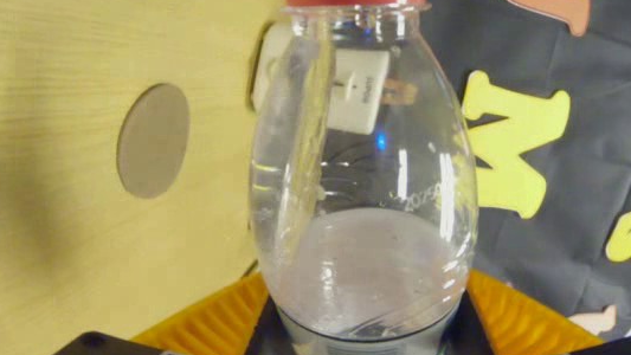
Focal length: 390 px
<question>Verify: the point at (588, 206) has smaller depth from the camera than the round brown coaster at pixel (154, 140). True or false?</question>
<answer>False.</answer>
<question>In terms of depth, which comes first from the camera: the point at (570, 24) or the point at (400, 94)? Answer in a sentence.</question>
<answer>Between the point at (570, 24) and the point at (400, 94), the one closer to the camera is the point at (400, 94).</answer>
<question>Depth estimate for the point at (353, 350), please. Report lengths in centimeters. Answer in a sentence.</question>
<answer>The distance between the lens and the point at (353, 350) is 10.5 centimetres.</answer>
